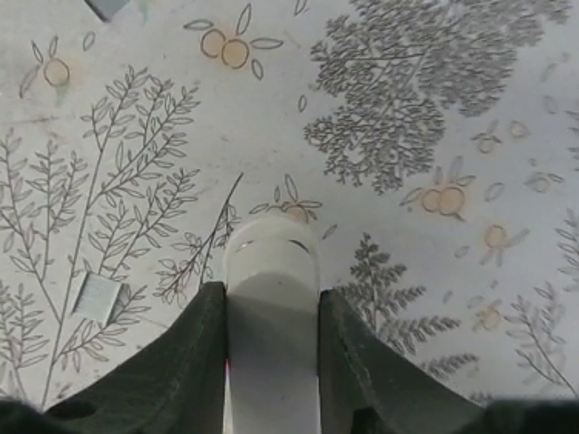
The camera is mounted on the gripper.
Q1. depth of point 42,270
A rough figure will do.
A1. 8 in

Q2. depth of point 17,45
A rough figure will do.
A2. 8 in

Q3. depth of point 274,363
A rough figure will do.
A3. 6 in

